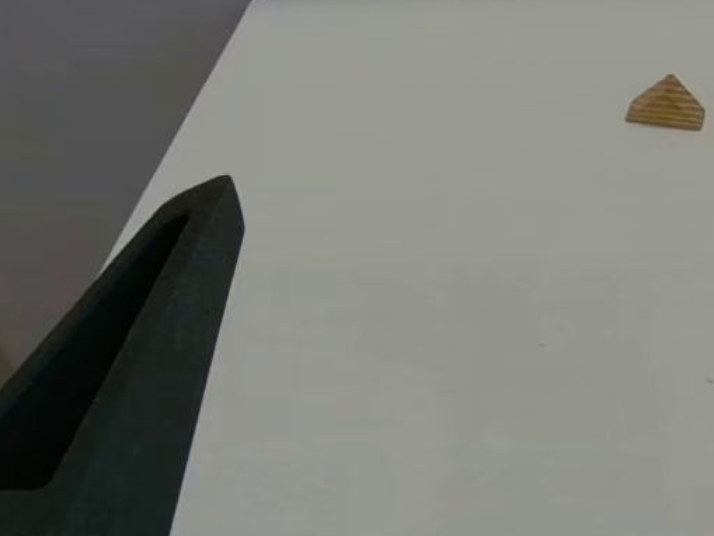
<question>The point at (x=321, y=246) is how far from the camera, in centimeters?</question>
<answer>50.3cm.</answer>
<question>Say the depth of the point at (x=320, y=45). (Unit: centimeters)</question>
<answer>67.1cm.</answer>
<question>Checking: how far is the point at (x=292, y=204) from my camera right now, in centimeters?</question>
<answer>53.5cm.</answer>
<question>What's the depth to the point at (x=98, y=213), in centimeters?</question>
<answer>99.5cm.</answer>
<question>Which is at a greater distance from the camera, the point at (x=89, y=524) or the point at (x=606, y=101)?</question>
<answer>The point at (x=606, y=101).</answer>
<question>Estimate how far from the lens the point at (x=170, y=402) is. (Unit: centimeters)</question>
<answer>10.0cm.</answer>
